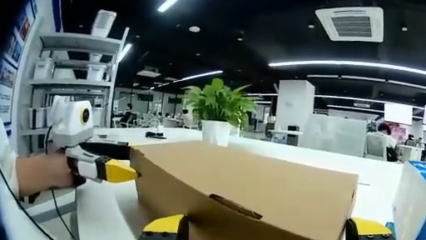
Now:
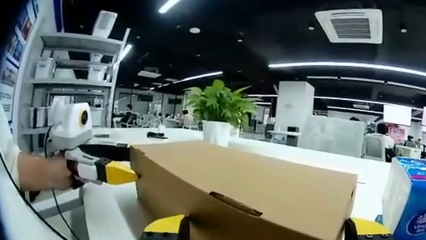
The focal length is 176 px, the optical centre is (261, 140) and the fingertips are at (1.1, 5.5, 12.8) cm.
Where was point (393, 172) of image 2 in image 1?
[407, 177]
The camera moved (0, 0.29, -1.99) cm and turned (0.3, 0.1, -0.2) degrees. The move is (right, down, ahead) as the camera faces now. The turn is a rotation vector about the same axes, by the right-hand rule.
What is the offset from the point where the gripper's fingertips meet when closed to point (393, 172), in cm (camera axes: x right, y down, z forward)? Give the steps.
Same point in image 1: (407, 177)
Lens distortion: too large to triangulate
Depth by eye: about 13.3 cm
Right of the camera: about 12.9 cm
Down from the camera: about 3.0 cm
From the fingertips = (right, down, depth) - fingertips = (12.9, 3.0, 13.3) - (1.1, 5.5, 12.8) = (11.8, -2.5, 0.5) cm
Would the fingertips close on that exact spot? no
